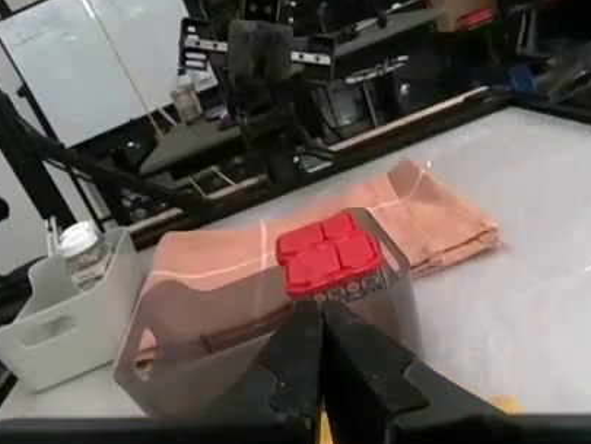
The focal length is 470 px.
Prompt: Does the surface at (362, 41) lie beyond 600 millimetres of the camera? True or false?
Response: true

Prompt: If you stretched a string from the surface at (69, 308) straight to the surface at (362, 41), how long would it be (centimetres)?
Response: 90.0 centimetres

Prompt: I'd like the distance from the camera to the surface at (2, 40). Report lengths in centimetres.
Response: 256.6 centimetres

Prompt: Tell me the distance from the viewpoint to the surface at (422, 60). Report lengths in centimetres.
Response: 112.5 centimetres

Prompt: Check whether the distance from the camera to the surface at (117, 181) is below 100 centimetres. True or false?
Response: true

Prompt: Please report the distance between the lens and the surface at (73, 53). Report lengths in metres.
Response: 2.621 metres

